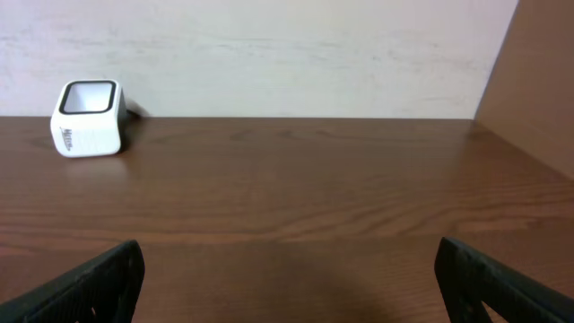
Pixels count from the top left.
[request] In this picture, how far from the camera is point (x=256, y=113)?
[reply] About 0.605 metres from the camera.
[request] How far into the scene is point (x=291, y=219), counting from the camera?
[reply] That's 0.348 metres.
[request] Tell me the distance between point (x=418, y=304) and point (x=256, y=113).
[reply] Roughly 0.451 metres.
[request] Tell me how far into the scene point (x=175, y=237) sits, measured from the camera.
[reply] The camera is 0.314 metres from point (x=175, y=237).
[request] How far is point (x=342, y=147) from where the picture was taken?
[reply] The depth is 0.515 metres.
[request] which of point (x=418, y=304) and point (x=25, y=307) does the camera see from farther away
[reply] The more distant is point (x=418, y=304).
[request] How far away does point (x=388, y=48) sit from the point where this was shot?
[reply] The depth is 0.567 metres.
